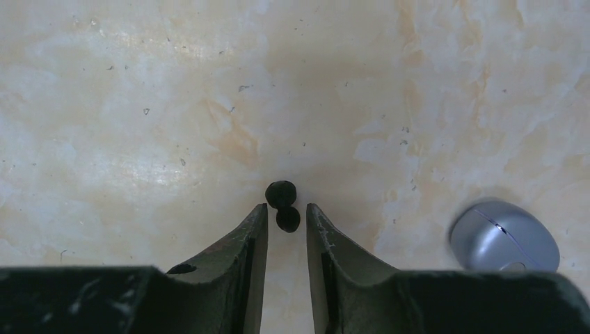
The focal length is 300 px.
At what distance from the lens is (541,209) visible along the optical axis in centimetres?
18.8

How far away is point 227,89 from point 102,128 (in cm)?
6.1

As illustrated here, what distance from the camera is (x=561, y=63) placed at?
16.1cm

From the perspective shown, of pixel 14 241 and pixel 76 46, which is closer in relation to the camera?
pixel 76 46

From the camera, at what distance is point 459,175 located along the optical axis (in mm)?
173

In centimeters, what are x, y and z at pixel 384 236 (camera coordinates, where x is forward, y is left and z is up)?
(17.7, -5.3, -4.0)

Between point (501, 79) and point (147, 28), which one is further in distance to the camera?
point (501, 79)

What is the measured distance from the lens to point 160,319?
33 mm

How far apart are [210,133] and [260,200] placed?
43mm

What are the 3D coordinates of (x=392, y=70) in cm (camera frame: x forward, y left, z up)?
(15.0, -4.8, 4.9)

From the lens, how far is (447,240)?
18.5 centimetres

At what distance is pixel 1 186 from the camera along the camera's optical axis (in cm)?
14.0

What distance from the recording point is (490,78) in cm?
15.8

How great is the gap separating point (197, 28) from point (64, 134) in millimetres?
79

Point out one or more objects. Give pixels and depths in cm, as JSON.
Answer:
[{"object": "closed silver-blue case", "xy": [504, 236], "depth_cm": 15.8}]

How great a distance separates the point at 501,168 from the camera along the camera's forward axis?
175 millimetres

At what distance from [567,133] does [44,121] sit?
0.276 m

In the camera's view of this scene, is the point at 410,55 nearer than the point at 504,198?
Yes
